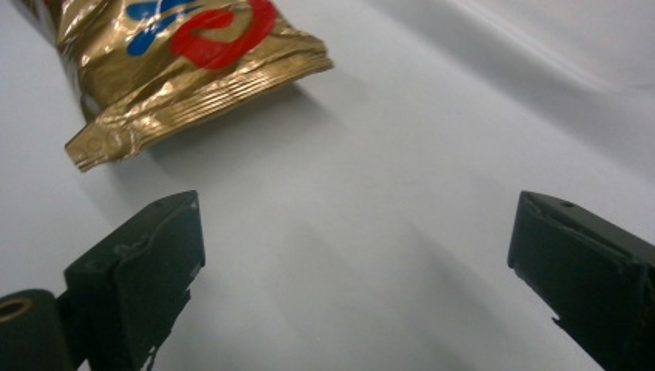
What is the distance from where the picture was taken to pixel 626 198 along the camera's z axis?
5.49 inches

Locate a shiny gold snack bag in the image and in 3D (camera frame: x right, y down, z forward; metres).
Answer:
(176, 70), at (-0.052, -0.040, 0.115)

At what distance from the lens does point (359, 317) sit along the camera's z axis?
0.119m

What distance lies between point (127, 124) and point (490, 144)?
14.4cm

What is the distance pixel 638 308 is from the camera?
57 millimetres

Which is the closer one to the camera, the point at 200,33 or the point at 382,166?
the point at 200,33

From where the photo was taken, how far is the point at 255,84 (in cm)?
12.0

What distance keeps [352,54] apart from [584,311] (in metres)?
0.145

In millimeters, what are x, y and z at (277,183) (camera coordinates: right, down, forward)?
(-21, -1, 141)

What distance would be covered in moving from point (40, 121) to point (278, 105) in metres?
0.109

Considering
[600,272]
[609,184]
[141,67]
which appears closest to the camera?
[600,272]

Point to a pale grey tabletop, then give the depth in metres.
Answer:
[363,192], 0.140 metres

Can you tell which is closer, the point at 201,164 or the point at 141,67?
the point at 141,67

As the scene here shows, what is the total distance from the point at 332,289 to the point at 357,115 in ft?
0.260

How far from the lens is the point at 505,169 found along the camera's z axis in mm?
145

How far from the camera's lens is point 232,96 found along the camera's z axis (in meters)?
0.117

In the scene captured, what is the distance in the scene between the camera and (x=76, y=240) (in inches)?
5.12

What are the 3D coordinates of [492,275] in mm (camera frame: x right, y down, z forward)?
(62, 34, 126)

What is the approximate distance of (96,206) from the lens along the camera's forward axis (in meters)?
0.136
